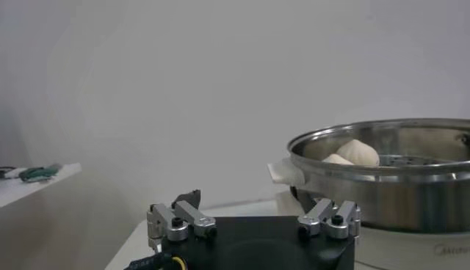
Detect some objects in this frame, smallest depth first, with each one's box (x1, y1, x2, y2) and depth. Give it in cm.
stainless steel steamer pot: [288, 119, 470, 233]; 23.5 cm
white electric cooker base: [276, 191, 470, 270]; 26.8 cm
white steamed bun: [322, 153, 353, 165]; 37.7 cm
white steamed bun: [336, 139, 380, 166]; 43.2 cm
white shelf: [0, 164, 82, 208]; 45.7 cm
green cloth: [19, 164, 62, 183]; 50.1 cm

